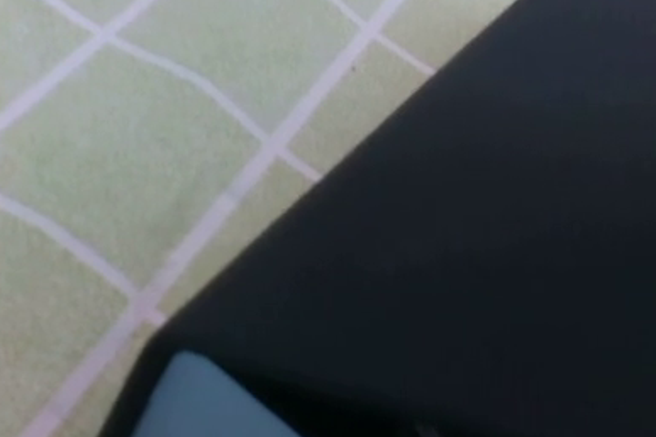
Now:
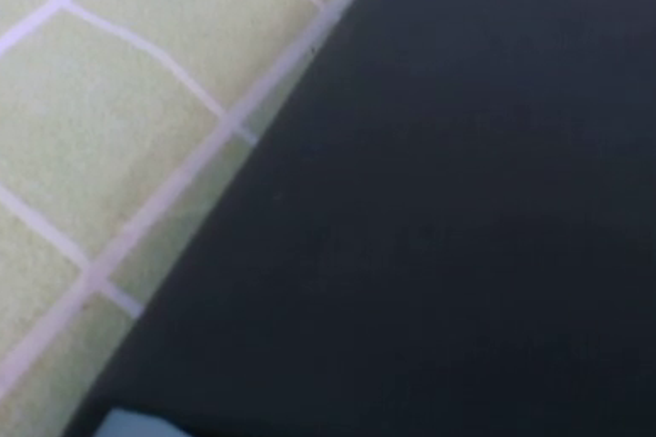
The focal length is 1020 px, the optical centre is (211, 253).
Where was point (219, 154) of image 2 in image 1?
[263, 180]
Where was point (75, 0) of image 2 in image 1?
[119, 34]
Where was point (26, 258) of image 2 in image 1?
[76, 290]
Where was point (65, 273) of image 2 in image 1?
[114, 304]
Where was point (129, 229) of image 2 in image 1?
[176, 258]
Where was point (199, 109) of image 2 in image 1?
[242, 135]
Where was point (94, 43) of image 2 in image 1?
[138, 75]
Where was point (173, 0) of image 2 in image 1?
[215, 28]
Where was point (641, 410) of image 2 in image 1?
on the gripper
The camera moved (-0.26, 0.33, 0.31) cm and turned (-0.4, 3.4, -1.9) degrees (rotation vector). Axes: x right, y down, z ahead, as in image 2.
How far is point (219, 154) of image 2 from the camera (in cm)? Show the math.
Match in image 1: (263, 180)
Lens distortion: small
Corrected for the turn = (263, 180) rotated by (0.4, -3.4, 1.9) degrees = (205, 174)
Shift in y = 174 - 154 = 20 px
Pixels from centre = 174 - 253 = -79 px
Depth = (focal length * move down - pixels from centre * move ahead) / shift = (1020 * 0.33 - (-79) * 0.31) / 20 = (336.6 - (-24.49)) / 20 = 361.09 / 20 = 18.1 cm
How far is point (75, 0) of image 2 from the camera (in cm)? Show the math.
Match in image 1: (119, 34)
Lens distortion: small
Corrected for the turn = (119, 34) rotated by (0.4, -3.4, 1.9) degrees = (65, 21)
Shift in y = 21 - 0 = 21 px
Pixels from centre = 21 - 253 = -232 px
Depth = (focal length * move down - pixels from centre * move ahead) / shift = (1020 * 0.33 - (-232) * 0.31) / 21 = (336.6 - (-71.92)) / 21 = 408.52 / 21 = 19.5 cm
